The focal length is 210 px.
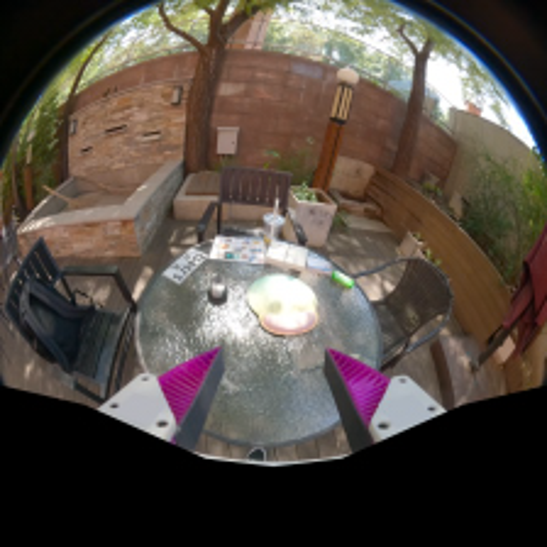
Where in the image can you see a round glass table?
(245, 355)

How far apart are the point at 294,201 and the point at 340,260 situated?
0.792 meters

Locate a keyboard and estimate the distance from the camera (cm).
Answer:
[186, 267], 71.9 cm

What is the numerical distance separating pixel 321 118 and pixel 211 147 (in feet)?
6.132

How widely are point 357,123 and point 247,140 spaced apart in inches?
76.08

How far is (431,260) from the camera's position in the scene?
2131mm

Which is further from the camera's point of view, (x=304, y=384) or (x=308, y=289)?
(x=308, y=289)

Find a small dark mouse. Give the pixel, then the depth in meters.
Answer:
(216,289), 0.630 meters

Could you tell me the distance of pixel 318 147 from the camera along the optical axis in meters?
3.135

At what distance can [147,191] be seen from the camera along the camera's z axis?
5.868 feet

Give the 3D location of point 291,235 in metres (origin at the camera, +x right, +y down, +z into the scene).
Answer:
(0.180, -0.373, 2.123)

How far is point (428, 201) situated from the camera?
7.055 feet

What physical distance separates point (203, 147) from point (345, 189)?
2535 mm

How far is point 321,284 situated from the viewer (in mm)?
771

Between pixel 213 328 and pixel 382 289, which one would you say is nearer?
pixel 213 328

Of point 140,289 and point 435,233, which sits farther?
point 435,233

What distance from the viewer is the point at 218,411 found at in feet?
1.318

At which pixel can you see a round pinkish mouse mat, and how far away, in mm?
[286, 304], 671 mm

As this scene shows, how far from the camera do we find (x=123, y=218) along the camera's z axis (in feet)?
4.687

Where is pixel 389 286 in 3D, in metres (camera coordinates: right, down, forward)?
(1.210, 0.148, 2.004)

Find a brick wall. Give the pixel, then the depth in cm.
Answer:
(269, 111), 263.4 cm

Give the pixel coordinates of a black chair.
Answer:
(62, 313)

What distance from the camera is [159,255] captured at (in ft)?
5.898
